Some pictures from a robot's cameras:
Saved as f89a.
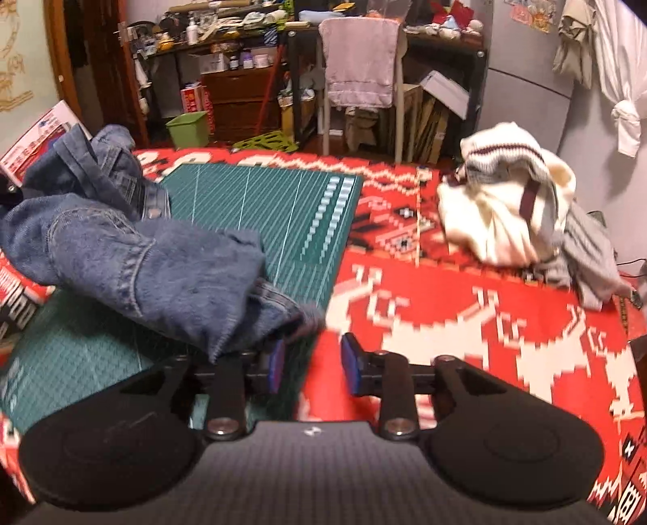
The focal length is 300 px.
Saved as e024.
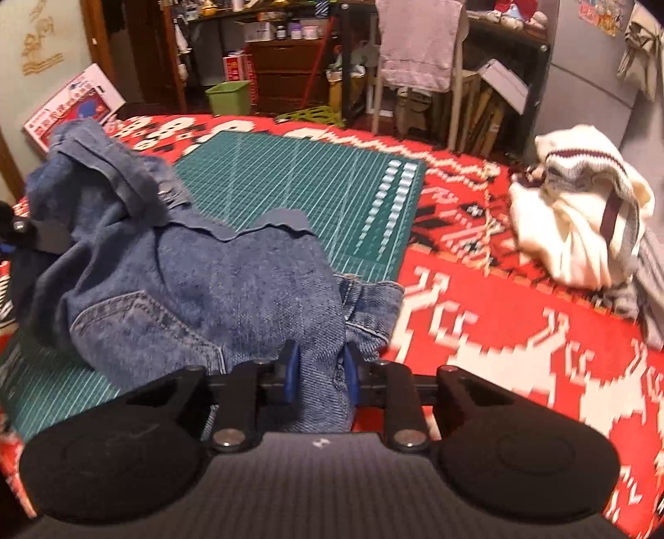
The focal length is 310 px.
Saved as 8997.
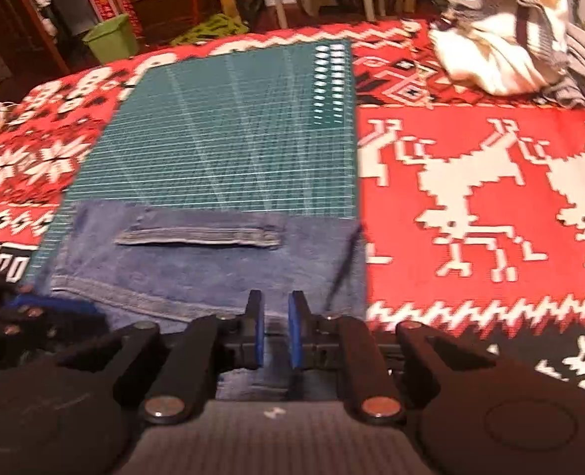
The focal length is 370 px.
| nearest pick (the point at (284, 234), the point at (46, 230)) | The point at (284, 234). |
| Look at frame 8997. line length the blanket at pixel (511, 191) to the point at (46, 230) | 42.8 cm. |
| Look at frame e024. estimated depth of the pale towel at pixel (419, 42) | 78.7 cm. |
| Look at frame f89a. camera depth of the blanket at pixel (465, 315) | 22.5 cm. |
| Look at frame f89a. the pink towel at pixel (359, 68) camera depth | 92.8 cm. |
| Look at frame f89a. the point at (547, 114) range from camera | 100.4 cm. |
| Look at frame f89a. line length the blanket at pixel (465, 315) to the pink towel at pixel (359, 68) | 104.4 cm. |
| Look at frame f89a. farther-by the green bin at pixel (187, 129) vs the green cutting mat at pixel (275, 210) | 126.5 cm. |
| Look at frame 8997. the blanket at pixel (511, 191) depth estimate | 24.9 cm. |
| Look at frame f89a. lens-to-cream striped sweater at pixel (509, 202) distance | 24.4 cm. |
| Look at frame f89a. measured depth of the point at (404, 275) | 26.2 cm. |
